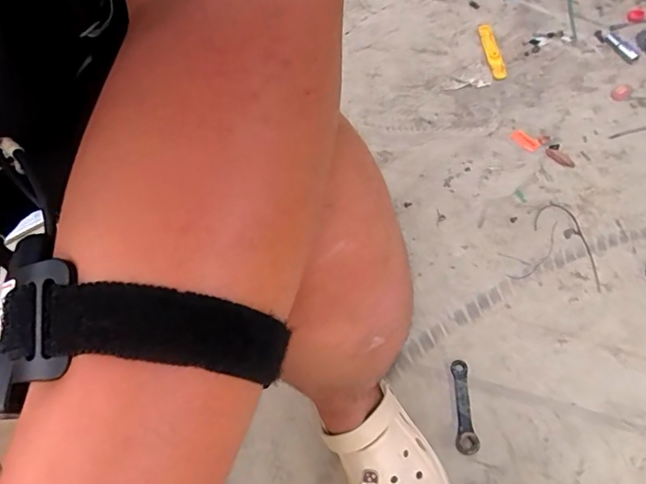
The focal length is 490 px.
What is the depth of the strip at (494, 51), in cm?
99.1
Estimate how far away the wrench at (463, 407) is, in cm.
68.2
